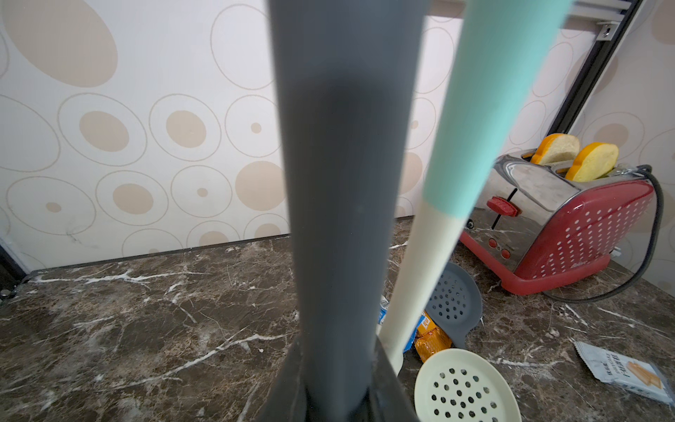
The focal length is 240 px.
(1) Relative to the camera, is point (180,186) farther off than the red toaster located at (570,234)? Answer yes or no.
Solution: Yes.
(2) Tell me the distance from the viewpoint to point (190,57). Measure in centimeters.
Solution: 35.0 cm.
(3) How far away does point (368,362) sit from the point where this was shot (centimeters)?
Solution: 6.2 cm.
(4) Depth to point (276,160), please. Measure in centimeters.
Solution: 47.3 cm.
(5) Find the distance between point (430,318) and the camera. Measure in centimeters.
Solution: 35.9 cm.
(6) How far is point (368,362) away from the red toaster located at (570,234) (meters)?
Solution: 0.457 m.
